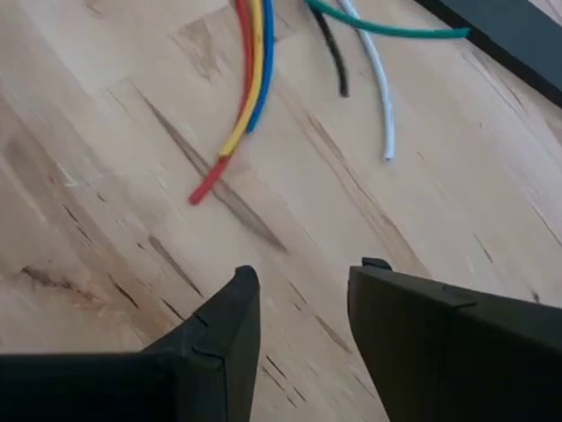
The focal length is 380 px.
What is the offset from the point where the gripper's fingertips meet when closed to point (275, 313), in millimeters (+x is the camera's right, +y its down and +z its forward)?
(-9, 29, 68)

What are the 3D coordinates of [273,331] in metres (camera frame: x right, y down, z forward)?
(-0.004, 0.056, 0.175)

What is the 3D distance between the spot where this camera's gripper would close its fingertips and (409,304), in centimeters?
4.0

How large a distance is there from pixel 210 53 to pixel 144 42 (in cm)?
3.2

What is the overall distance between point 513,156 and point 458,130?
42 millimetres

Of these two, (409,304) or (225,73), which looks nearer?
(409,304)

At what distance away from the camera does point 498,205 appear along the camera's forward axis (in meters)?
0.230

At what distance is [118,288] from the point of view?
15.8 centimetres

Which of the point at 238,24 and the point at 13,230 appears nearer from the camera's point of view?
the point at 13,230

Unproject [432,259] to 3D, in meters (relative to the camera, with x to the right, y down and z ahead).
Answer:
(0.082, 0.026, 0.209)

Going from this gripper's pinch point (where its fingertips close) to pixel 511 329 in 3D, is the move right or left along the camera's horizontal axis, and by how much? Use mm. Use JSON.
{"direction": "right", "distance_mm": 23}

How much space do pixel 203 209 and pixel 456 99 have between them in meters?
0.171

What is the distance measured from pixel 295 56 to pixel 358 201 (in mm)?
86

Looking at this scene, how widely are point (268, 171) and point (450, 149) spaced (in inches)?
4.49

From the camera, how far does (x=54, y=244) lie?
6.07 inches

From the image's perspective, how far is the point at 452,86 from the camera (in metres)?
0.238

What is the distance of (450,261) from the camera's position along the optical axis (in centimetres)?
21.2

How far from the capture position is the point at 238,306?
0.077 meters

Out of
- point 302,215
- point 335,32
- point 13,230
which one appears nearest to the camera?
point 13,230

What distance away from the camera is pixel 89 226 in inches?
6.28

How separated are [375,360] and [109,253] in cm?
12.1

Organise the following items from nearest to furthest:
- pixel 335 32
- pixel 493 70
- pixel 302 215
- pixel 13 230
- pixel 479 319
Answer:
pixel 479 319 → pixel 13 230 → pixel 302 215 → pixel 335 32 → pixel 493 70

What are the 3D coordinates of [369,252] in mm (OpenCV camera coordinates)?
(46, 22, 198)

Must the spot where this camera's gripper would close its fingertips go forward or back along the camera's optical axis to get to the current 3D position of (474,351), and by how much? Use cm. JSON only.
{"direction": "back", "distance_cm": 5.4}

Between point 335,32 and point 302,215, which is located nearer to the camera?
point 302,215

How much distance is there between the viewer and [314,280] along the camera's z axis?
0.186 metres

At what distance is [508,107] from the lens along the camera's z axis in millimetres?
249
